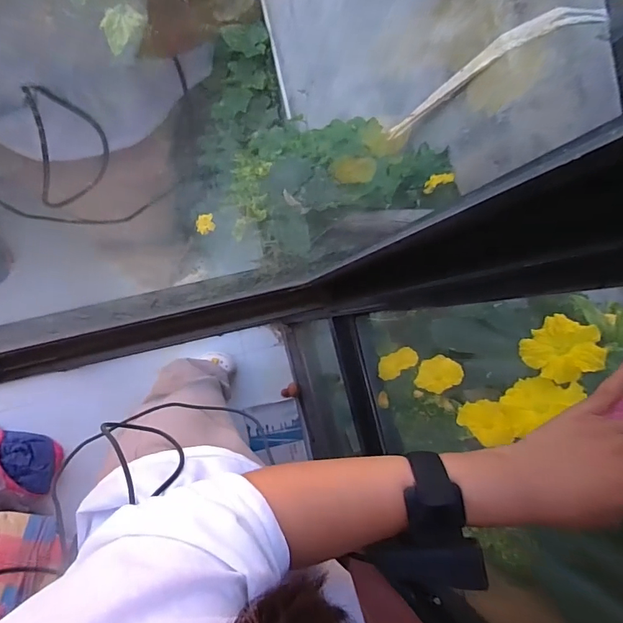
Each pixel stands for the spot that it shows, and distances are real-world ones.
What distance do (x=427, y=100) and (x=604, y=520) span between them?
1.333 meters

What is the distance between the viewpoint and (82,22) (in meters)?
2.275

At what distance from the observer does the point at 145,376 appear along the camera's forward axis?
147.9cm

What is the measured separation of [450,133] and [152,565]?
143.9cm

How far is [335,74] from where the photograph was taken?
205.7 cm

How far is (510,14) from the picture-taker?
3.742 ft

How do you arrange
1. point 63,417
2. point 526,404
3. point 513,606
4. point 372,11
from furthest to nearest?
point 372,11, point 63,417, point 513,606, point 526,404

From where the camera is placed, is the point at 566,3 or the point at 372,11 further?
the point at 372,11

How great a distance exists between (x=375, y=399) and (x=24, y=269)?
3.696 ft

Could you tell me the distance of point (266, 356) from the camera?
153.9cm

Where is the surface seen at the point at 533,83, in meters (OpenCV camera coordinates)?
(0.513, -0.534, 1.145)

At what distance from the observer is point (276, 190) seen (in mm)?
2120

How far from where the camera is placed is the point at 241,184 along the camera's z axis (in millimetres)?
2620

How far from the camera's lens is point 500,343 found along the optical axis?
1.144m

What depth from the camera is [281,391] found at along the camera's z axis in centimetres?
153.6

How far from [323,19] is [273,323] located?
58.59 inches

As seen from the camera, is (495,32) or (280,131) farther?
(280,131)

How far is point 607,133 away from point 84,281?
4.666 feet

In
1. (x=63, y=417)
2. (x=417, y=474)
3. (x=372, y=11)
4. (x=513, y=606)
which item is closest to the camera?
(x=417, y=474)

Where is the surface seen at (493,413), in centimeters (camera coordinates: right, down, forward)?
(25.2, 14.7, 64.5)

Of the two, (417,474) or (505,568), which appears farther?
(505,568)

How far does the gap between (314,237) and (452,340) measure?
70.0 centimetres

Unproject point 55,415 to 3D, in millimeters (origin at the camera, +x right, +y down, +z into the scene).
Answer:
(-867, 352, 1364)
